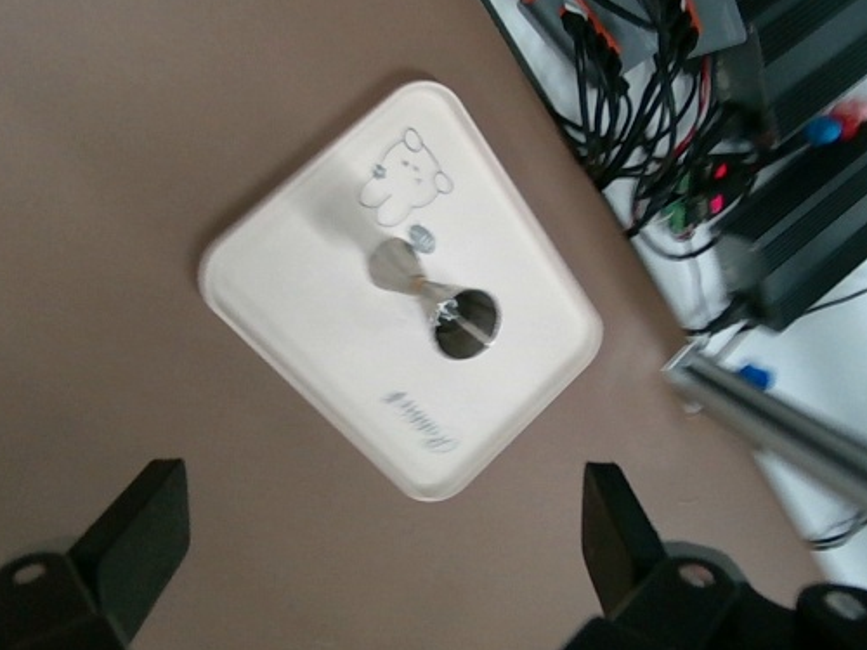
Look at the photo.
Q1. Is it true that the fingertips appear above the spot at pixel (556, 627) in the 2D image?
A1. Yes.

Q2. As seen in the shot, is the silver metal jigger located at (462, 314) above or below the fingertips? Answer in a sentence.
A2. The silver metal jigger located at (462, 314) appears above the fingertips in the shot.

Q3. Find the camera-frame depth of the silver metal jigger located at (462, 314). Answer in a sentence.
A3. The camera sees the silver metal jigger located at (462, 314) at a depth of 40.2 cm.

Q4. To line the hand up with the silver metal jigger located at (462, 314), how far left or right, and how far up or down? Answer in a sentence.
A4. To line the gripper up with the silver metal jigger located at (462, 314), it should move 3.1 cm right and 0.2 cm up.

